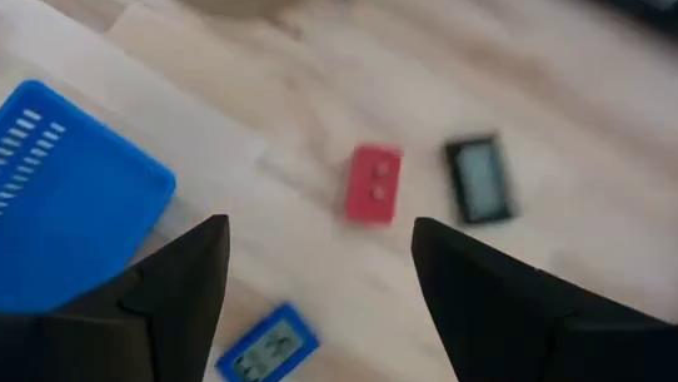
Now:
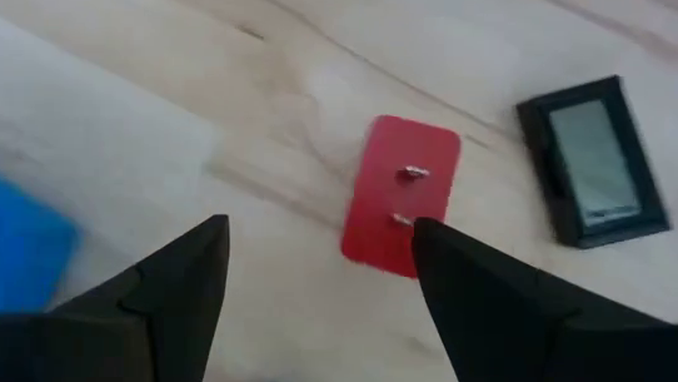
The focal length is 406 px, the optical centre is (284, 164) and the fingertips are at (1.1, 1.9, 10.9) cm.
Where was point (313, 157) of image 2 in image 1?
[322, 163]
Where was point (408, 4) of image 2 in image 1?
[384, 76]
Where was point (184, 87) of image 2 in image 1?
[245, 111]
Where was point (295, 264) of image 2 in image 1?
[307, 227]
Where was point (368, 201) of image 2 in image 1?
[356, 187]
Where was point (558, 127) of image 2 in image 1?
[463, 158]
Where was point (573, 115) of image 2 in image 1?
[472, 153]
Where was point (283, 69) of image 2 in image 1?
[306, 108]
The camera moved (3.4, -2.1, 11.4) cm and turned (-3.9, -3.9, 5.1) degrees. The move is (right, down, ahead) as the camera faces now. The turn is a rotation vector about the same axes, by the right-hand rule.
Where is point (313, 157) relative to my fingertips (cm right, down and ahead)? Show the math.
Match in image 1: (322, 163)
Lens distortion: small
With the camera's turn undone = (322, 163) rotated by (3.9, 3.9, -5.1) degrees = (349, 131)
Disparity in x = 349 − 313 = 36 px
Pixels from centre = 349 − 284 = 65 px
Depth = (focal length × move right − pixels from centre × move ahead) / disparity = (406 × 3.4 − 65 × 11.4) / 36 = (1380.4 − 741) / 36 = 639.4 / 36 = 17.8 cm
Right of the camera = (x − centre x) × depth / focal length = (313 − 284) × 17.8 / 406 = 1.3 cm
Down from the camera = (y − centre y) × depth / focal length = (157 − 164) × 17.8 / 406 = -0.3 cm
Offset = (right, down, depth) − fingertips = (1.3, -0.3, 17.8) − (1.1, 1.9, 10.9) = (0.2, -2.2, 6.9) cm
If I closed now, would that point be between the fingertips? no
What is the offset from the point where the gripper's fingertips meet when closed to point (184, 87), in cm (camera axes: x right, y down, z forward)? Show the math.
Match in image 1: (245, 111)
Lens distortion: small
With the camera's turn undone = (245, 111) rotated by (3.9, 3.9, -5.1) degrees = (267, 85)
Disparity in x = 267 − 184 = 83 px
Pixels from centre = 267 − 284 = -17 px
Depth = (focal length × move right − pixels from centre × move ahead) / disparity = (406 × 3.4 − (-17) × 11.4) / 83 = (1380.4 − (-193.8)) / 83 = 1574.2 / 83 = 19.0 cm
Right of the camera = (x − centre x) × depth / focal length = (184 − 284) × 19.0 / 406 = -4.7 cm
Down from the camera = (y − centre y) × depth / focal length = (87 − 164) × 19.0 / 406 = -3.6 cm
Offset = (right, down, depth) − fingertips = (-4.7, -3.6, 19.0) − (1.1, 1.9, 10.9) = (-5.8, -5.5, 8.1) cm
If I closed now, would that point be between the fingertips? no
